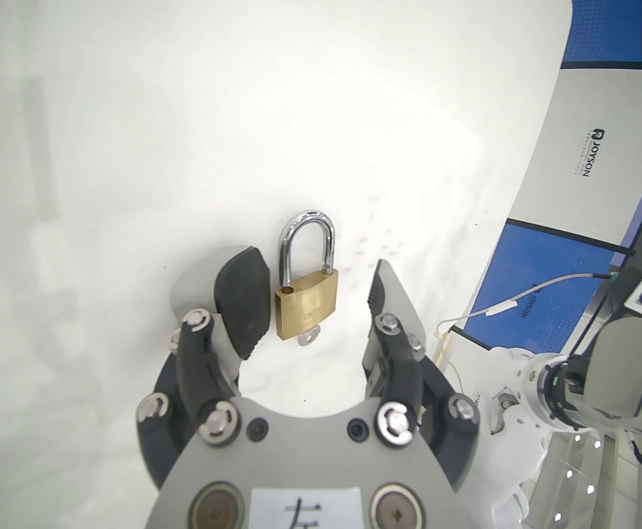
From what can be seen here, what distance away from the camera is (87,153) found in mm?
69

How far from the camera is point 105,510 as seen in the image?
0.443ft

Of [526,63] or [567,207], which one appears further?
[567,207]

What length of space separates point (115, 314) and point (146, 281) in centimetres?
1.8

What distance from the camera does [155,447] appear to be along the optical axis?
0.202 feet

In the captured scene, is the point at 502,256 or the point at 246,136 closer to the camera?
the point at 246,136

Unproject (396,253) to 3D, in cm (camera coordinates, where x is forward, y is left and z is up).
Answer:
(21.6, -7.7, 1.0)

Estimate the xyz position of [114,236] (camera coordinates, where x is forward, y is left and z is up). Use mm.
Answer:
(83, 71, 10)

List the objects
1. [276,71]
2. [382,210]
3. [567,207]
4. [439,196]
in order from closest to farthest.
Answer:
[276,71] → [382,210] → [439,196] → [567,207]

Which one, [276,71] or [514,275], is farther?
[514,275]

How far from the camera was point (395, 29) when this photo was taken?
11.9 centimetres

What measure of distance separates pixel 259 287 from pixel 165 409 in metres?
0.06

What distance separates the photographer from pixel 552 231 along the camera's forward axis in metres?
2.21

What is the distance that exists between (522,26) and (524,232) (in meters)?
3.01

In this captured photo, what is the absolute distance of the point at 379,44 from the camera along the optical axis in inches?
4.60

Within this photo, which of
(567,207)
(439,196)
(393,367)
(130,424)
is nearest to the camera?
(393,367)

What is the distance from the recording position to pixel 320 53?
0.331 feet

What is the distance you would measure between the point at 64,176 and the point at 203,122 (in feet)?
0.15

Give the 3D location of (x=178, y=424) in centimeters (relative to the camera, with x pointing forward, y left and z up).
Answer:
(6.8, 3.9, -4.7)

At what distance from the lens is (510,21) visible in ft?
0.61

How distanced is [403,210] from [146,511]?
30.5 cm

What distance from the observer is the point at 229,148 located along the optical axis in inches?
3.73

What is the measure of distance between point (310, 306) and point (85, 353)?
0.11m
